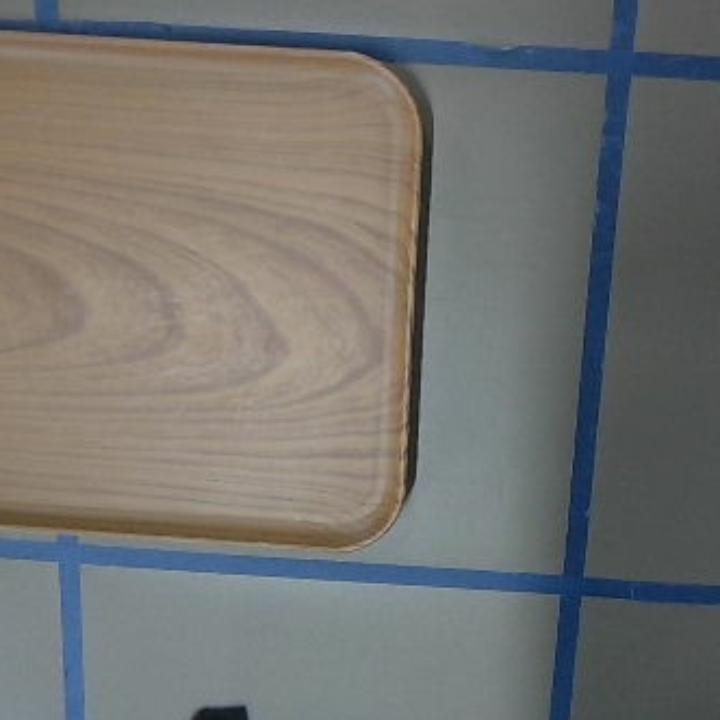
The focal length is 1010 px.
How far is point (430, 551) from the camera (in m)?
0.48
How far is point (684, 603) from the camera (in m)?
0.48
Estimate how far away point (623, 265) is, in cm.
44.5
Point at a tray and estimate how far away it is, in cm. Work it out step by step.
Position in the image: (92, 278)
Endpoints: (72, 529), (103, 40)
Apparent size = √((103 − 72)² + (529 − 40)²) = 490 px
True size ≈ 22.6 cm
Depth = focal length × true size / apparent size = 1010 × 22.6 / 490 = 46.6 cm
